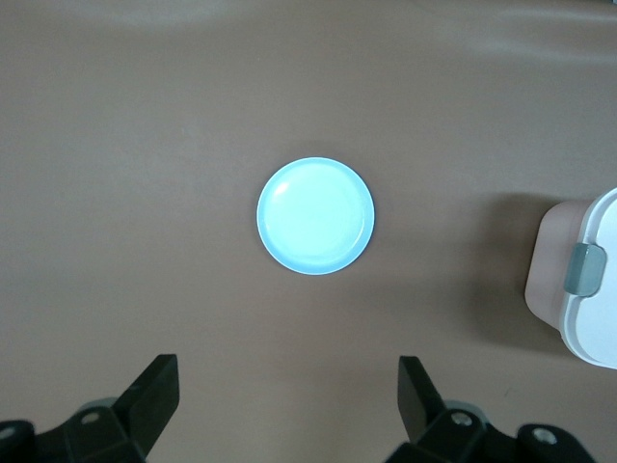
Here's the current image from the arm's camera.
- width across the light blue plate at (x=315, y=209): 184 mm
